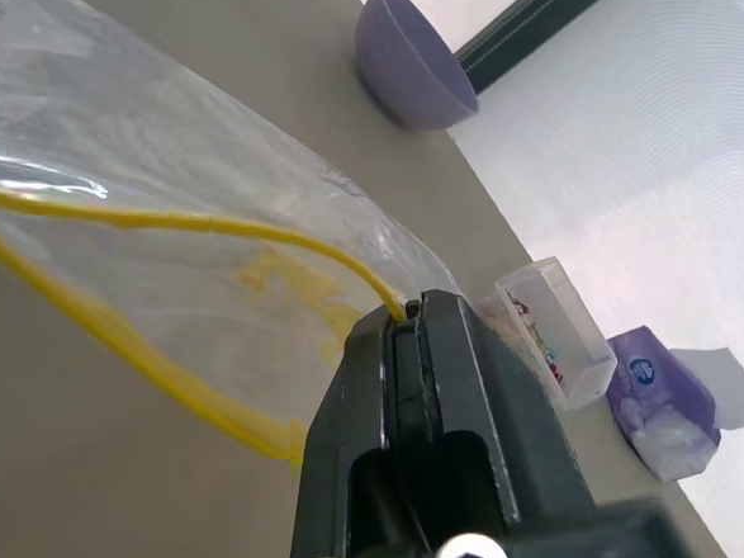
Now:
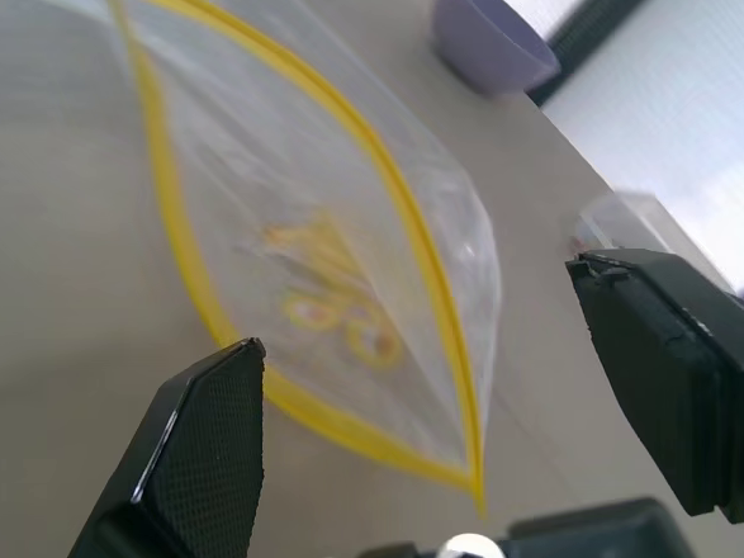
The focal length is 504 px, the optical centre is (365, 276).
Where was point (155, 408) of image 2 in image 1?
on the gripper
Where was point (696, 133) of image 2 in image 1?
[591, 166]
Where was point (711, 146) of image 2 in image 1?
[602, 179]
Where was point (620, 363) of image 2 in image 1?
on the gripper
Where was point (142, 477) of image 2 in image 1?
on the gripper
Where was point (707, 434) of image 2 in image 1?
on the gripper
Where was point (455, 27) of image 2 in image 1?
[379, 53]
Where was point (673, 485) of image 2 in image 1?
on the gripper
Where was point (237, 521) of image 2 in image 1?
on the gripper
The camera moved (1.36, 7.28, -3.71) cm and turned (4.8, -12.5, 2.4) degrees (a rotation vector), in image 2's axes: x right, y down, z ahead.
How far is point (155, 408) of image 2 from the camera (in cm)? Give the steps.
In image 1: it moves with the camera, so can't triangulate
Depth ≈ 7.5 cm
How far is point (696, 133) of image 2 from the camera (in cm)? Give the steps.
In image 1: (591, 166)
Lens distortion: small
Without the rotation = (591, 166) rotated by (-4.8, 12.5, -2.4) degrees = (730, 185)
Shift in y = 185 - 133 = 52 px
Pixels from centre = 185 - 276 = -91 px
Depth = (focal length * move down - pixels from centre * move ahead) / shift = (504 * 7.28 - (-91) * (-3.71)) / 52 = (3669.12 - 337.61) / 52 = 3331.51 / 52 = 64.1 cm
